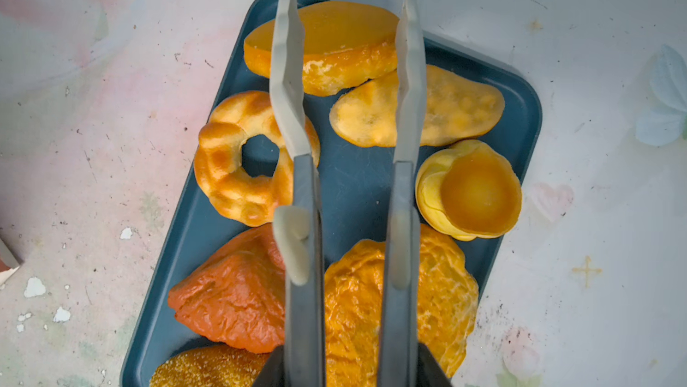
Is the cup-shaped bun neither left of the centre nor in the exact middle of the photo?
yes
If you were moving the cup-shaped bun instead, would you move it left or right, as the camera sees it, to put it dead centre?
left
